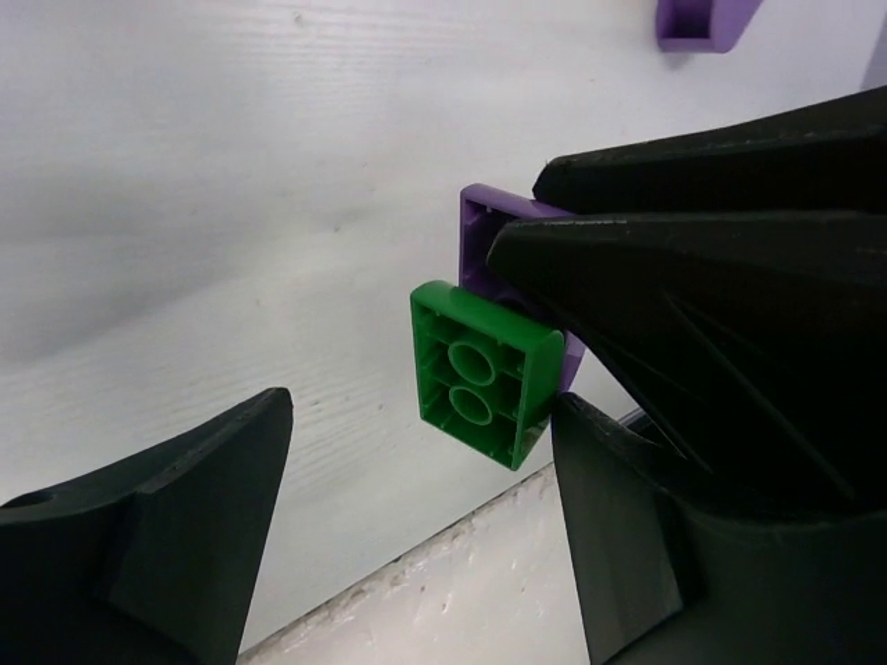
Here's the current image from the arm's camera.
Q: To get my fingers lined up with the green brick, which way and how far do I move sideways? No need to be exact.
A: Right: 2 cm.
